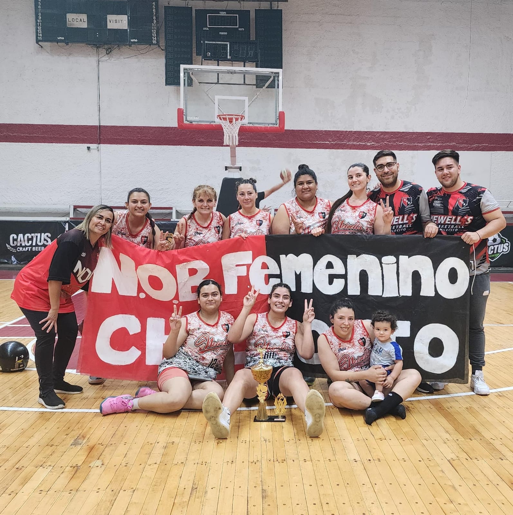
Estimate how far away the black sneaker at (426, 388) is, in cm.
438.7
